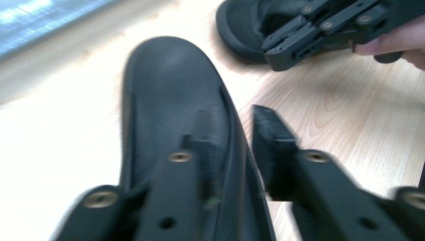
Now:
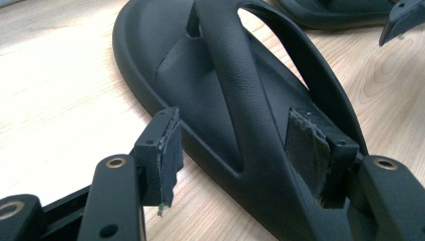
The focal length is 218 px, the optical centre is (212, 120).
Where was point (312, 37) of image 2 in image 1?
[264, 73]
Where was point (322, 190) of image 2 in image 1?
on the gripper
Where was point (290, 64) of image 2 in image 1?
[242, 106]
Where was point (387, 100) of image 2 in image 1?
[337, 129]
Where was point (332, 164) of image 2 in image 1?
on the gripper
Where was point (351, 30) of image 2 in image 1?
[303, 60]
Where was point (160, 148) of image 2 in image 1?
on the gripper
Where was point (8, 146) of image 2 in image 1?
out of view
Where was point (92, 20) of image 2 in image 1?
[46, 89]
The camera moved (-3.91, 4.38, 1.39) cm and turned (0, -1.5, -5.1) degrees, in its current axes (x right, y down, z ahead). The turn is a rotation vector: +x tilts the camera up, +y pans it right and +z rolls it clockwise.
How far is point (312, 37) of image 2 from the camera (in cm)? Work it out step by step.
Same point in image 1: (264, 73)
Lens distortion: small
With the camera's turn undone = (264, 73) rotated by (0, 1.5, 5.1) degrees = (274, 78)
Disparity in y = 78 - 37 = 41 px
Pixels from centre = 78 - 120 = -42 px
Depth = (focal length · move down - pixels from centre · move ahead) / disparity = (218 · 4.38 - (-42) · 1.39) / 41 = (954.84 - (-58.38)) / 41 = 1013.22 / 41 = 24.7 cm
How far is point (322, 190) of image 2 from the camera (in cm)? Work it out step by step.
Same point in image 1: it moves with the camera, so can't triangulate
Estimated depth ≈ 7.9 cm
